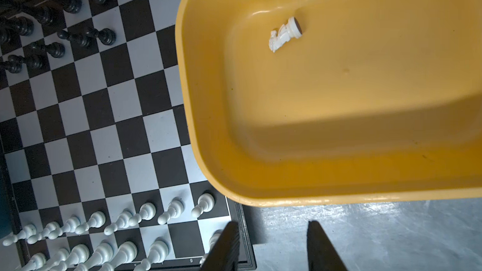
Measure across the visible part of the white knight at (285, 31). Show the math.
Actual span ~ 3.1 cm
Edges: (268, 42), (298, 25)
Span in the image = sqrt((298 - 268)**2 + (42 - 25)**2) = 34 px
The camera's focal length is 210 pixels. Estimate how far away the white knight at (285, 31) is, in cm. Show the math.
Depth = focal length * actual span / span in the image = 210 * 3.1 / 34 = 19.1 cm
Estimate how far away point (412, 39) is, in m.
0.176
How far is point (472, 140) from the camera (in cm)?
16.5
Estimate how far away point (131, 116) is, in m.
0.219
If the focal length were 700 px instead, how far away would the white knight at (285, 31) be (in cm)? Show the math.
Depth = focal length * actual span / span in the image = 700 * 3.1 / 34 = 63.8 cm
